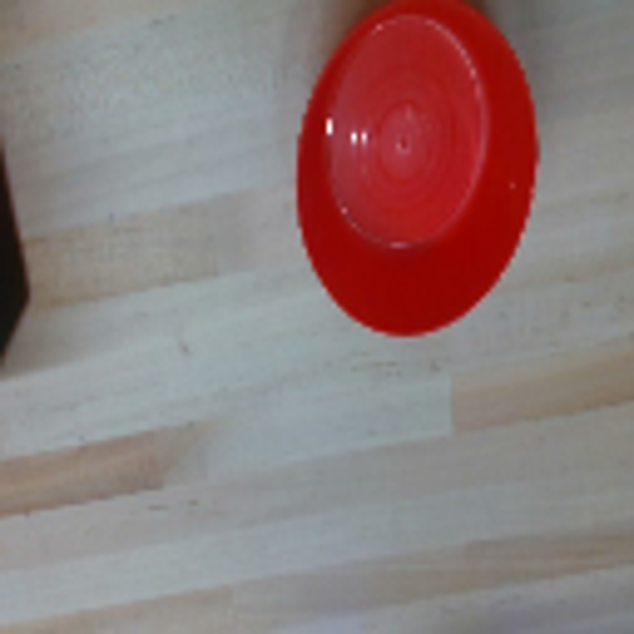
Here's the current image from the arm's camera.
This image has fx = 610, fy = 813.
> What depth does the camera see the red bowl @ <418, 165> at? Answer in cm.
32.1 centimetres
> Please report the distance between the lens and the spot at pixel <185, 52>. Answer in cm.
29.7 centimetres
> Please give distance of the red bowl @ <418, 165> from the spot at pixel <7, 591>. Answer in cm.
34.7 centimetres
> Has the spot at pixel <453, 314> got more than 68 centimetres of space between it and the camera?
No
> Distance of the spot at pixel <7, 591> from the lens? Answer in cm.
42.2 centimetres
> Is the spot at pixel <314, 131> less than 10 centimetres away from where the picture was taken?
No
